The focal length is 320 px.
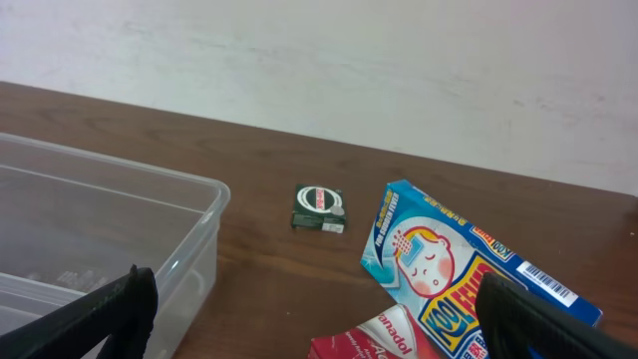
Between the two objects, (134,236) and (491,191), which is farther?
(491,191)

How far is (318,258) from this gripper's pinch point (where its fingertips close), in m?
0.255

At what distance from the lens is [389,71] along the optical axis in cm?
53.8

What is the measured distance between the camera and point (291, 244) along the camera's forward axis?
35.7 centimetres

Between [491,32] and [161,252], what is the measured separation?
545mm

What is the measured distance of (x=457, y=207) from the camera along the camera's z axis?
0.470m

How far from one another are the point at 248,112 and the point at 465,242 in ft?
1.524

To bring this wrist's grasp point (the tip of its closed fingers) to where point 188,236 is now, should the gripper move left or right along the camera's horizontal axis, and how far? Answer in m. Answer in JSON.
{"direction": "left", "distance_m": 0.084}

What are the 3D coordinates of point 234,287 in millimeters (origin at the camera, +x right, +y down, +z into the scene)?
(-75, 101, 298)

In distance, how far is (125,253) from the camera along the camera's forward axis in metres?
0.313

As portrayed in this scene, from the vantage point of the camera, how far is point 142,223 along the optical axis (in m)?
0.308

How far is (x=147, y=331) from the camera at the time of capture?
0.091 meters

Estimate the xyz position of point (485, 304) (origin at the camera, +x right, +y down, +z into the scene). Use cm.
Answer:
(4.8, 3.6, 9.1)

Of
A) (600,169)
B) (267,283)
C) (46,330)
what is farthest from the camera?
(600,169)

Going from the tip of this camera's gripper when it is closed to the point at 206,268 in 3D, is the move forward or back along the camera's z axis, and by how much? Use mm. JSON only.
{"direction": "forward", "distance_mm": 175}

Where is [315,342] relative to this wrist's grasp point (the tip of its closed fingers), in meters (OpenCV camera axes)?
(0.000, 0.079, 0.128)

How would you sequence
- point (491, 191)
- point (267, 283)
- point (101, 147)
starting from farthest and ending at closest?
point (491, 191)
point (101, 147)
point (267, 283)

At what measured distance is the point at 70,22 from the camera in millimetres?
571

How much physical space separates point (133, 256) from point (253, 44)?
1.274 ft

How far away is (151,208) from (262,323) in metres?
0.142

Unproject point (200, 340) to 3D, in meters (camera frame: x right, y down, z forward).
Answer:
(-0.090, 0.126, 0.250)

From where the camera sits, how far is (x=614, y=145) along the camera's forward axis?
0.548m

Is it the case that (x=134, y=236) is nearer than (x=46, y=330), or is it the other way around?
(x=46, y=330)

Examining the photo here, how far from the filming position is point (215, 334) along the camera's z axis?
257mm

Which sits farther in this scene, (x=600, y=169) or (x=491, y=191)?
(x=600, y=169)

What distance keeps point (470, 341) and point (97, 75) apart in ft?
2.379

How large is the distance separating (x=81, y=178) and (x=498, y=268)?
1.137 ft
